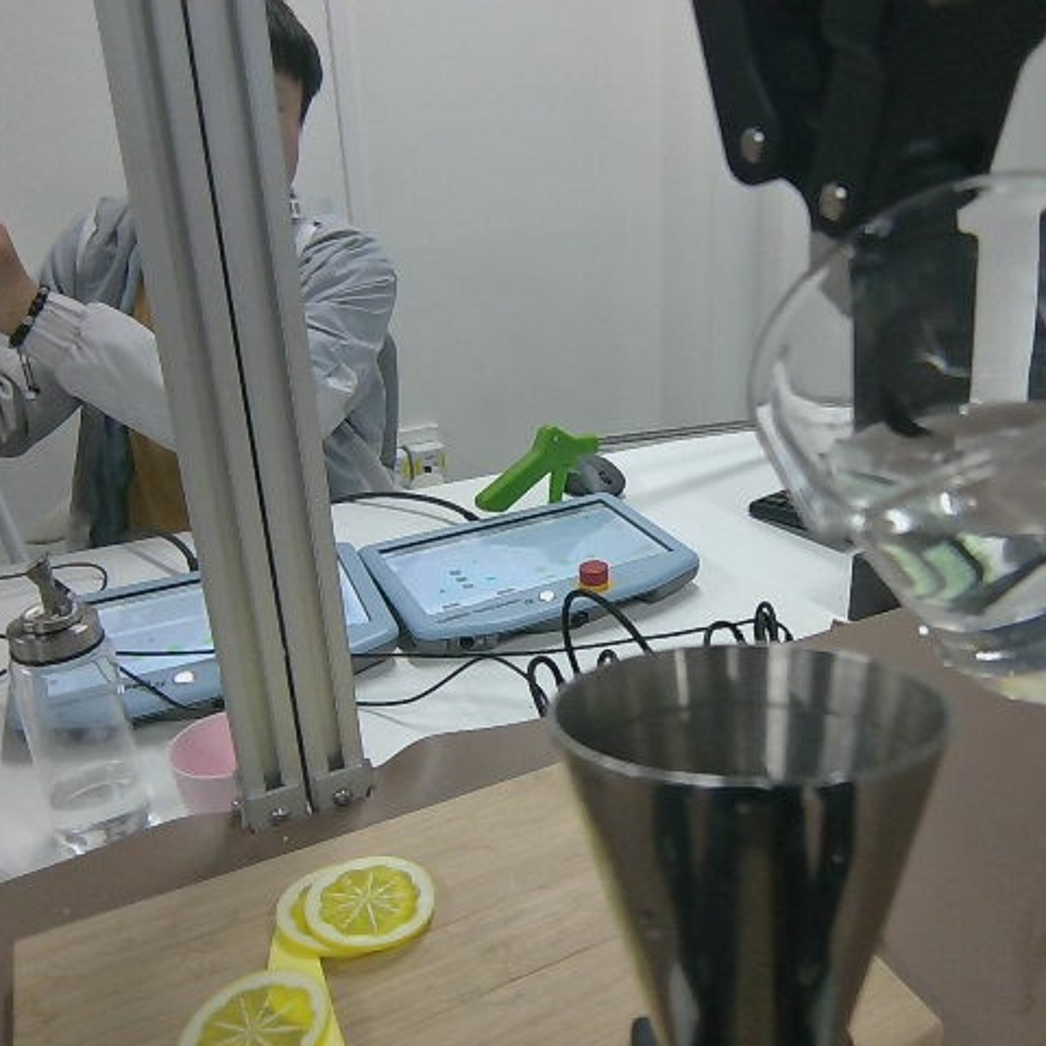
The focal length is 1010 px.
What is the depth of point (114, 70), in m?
0.398
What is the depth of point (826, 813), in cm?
12.0
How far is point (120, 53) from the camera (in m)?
0.394
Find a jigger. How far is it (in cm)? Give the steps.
Pixel: (731, 866)
Edges: (593, 845), (909, 845)
Apparent size = 909 - 593 = 316 px
Actual size ≈ 4.0 cm
Distance = focal length × actual size / apparent size = 1010 × 4.0 / 316 = 12.8 cm
